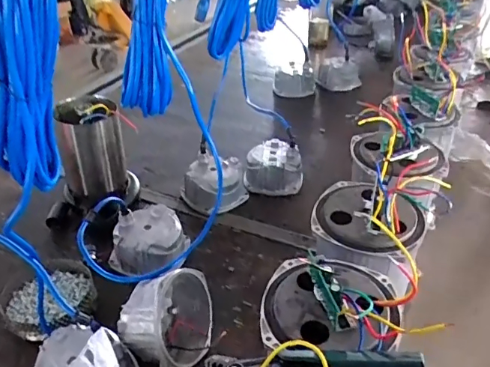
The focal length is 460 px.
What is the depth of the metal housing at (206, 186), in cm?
95.9
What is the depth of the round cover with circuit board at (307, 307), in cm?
44.6
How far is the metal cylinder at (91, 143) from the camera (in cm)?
91.3
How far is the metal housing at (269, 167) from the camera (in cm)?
101.1
